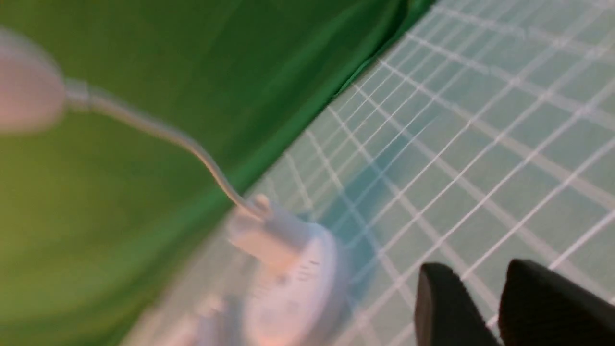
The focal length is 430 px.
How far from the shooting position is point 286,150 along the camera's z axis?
62.6 cm

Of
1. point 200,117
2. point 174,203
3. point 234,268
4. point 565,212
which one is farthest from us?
point 174,203

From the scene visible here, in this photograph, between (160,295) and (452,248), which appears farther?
(160,295)

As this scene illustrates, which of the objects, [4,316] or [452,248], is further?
[4,316]

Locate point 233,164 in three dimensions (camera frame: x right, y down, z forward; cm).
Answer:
(-12.7, -2.5, 66.8)

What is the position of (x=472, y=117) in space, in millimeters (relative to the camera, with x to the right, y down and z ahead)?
(139, -57, 392)

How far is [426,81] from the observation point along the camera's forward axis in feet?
1.577

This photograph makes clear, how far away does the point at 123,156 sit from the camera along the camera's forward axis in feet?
2.048

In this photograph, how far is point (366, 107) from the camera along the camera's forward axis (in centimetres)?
53.8

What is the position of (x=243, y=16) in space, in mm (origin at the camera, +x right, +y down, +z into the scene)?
(-95, -215, 571)

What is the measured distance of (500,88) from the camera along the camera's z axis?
389 millimetres

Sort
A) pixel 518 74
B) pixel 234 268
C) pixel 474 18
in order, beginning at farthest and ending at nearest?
1. pixel 234 268
2. pixel 474 18
3. pixel 518 74

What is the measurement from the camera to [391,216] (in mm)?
387

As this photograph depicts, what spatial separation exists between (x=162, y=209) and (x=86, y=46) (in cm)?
25.7

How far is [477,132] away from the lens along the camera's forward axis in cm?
37.4

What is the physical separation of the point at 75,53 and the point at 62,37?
22mm

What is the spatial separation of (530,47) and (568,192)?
6.96 inches

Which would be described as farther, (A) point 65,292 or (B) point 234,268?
(A) point 65,292

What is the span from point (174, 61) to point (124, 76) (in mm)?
67

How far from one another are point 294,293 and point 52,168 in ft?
1.423

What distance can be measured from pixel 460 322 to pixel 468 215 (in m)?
0.255

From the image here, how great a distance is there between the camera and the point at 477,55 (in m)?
0.445

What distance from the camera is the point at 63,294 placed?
71.0 centimetres
